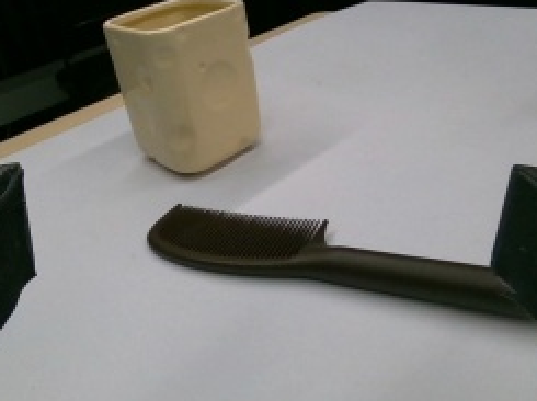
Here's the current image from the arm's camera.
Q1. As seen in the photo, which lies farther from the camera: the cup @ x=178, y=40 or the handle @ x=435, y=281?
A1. cup

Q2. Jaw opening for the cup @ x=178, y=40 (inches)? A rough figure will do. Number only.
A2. 4

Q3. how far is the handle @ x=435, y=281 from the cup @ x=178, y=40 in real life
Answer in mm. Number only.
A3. 200

